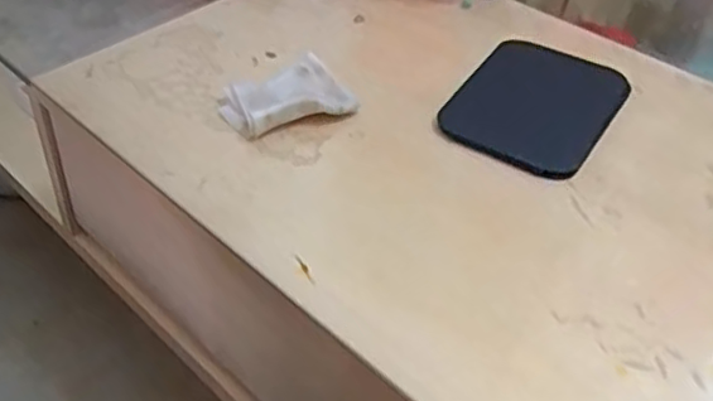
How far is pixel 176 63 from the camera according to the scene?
0.607 metres

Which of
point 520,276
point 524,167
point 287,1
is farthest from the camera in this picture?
point 287,1

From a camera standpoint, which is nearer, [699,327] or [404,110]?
[699,327]

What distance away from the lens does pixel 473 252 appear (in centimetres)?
46.9

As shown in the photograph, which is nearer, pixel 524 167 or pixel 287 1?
pixel 524 167

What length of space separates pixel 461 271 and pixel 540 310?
5.1cm

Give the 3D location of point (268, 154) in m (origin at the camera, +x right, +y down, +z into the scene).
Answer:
(-0.067, -0.035, 0.530)

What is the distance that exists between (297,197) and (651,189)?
0.251 meters

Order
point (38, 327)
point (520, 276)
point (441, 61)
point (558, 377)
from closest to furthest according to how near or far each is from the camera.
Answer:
point (558, 377), point (520, 276), point (441, 61), point (38, 327)

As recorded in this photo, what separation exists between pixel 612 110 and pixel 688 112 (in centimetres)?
5.9

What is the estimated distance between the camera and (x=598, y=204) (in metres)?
0.517

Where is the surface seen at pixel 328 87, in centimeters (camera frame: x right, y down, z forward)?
(-2.4, -9.2, 57.4)

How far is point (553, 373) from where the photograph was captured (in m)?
0.404

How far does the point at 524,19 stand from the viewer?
27.84 inches

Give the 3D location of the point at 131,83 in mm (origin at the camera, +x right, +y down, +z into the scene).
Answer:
(-189, -98, 576)

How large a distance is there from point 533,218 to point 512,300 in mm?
79

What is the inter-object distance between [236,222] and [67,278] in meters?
0.650

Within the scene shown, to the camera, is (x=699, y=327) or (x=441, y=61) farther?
(x=441, y=61)

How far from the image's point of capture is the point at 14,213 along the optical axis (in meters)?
1.092

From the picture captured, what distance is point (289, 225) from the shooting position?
0.473m

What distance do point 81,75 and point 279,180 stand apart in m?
0.215

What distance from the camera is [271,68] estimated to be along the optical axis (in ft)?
1.999

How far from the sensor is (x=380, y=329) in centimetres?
41.8
